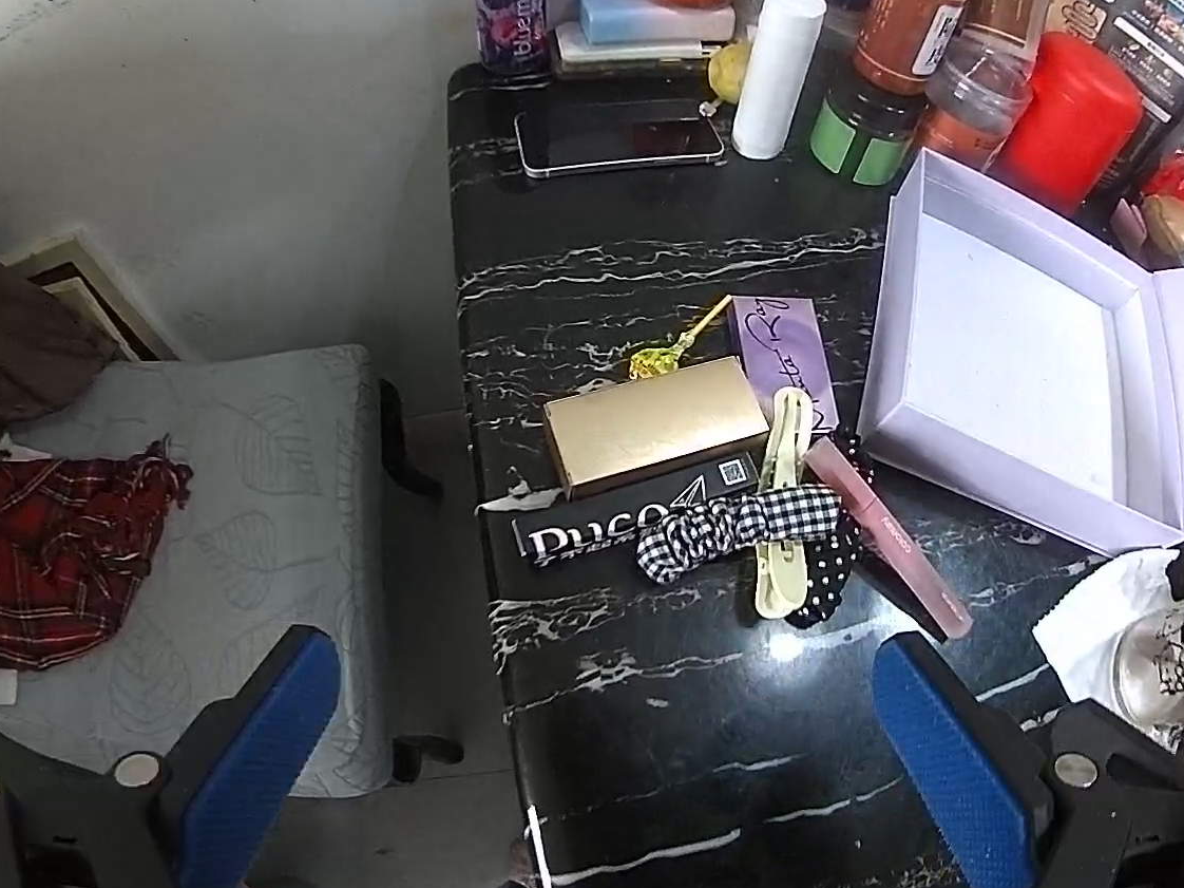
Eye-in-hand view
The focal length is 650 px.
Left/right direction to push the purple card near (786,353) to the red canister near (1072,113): right.
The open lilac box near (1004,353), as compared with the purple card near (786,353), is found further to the right in the image.
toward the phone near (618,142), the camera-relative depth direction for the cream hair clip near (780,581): farther
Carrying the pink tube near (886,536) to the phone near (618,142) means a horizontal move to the left in the frame.
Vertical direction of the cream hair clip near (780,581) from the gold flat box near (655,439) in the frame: down
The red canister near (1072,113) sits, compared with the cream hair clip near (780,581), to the right in the photo.
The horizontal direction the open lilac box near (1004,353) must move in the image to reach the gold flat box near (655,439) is left.
